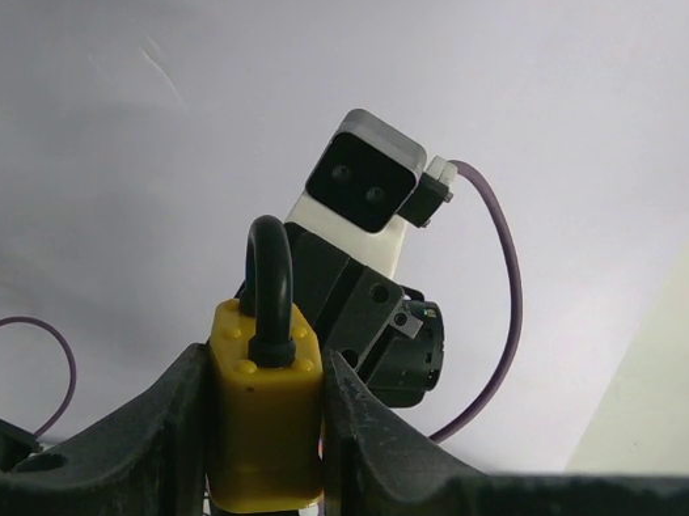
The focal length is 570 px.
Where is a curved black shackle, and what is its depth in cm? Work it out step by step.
Position in the image: (266, 295)
Edges: (265, 216), (267, 367)
Apparent span = √((267 − 265)² + (367 − 216)²) = 151 px
True span ≈ 3.5 cm
Depth = focal length × true span ÷ apparent span = 570 × 3.5 ÷ 151 = 13.2 cm
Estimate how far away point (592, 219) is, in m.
0.681
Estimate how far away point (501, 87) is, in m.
0.599
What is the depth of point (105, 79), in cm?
57.2
